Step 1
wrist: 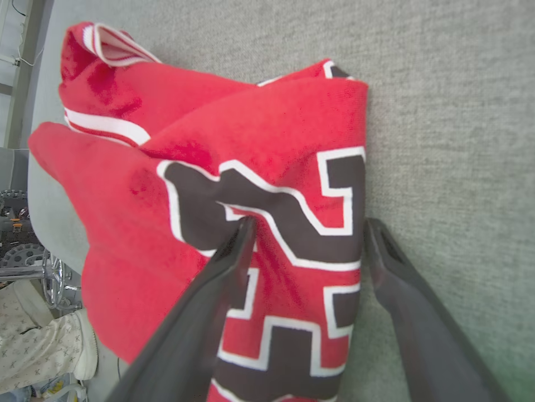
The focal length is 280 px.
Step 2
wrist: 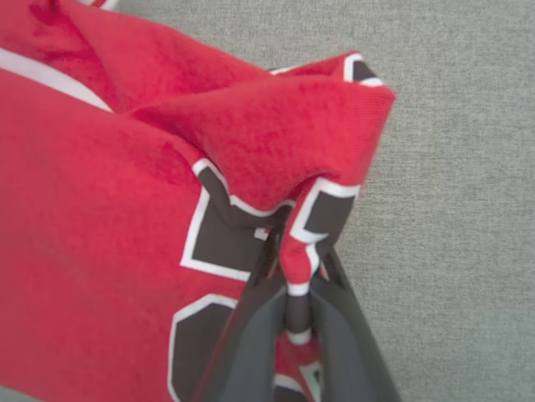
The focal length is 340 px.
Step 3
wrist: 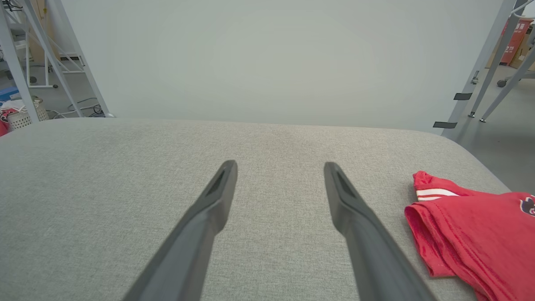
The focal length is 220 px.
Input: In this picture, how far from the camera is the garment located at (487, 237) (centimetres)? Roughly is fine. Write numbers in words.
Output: Twenty-two centimetres
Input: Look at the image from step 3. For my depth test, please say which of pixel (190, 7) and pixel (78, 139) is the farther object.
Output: Pixel (190, 7)
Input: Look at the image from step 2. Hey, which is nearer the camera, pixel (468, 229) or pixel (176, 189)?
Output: Pixel (176, 189)
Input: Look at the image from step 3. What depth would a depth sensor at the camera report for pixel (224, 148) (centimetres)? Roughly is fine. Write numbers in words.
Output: Forty centimetres
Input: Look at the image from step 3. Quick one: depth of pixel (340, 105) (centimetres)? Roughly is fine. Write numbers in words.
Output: Sixty-six centimetres
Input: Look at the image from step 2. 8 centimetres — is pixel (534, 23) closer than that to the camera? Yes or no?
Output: No
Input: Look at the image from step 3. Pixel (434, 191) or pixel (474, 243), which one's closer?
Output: Pixel (474, 243)
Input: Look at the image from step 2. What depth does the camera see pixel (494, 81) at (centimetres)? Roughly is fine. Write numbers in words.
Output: Fifteen centimetres
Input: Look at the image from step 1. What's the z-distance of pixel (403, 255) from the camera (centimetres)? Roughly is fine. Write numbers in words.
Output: Eight centimetres
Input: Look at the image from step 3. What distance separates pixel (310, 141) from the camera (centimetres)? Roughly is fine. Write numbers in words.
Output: Forty-two centimetres
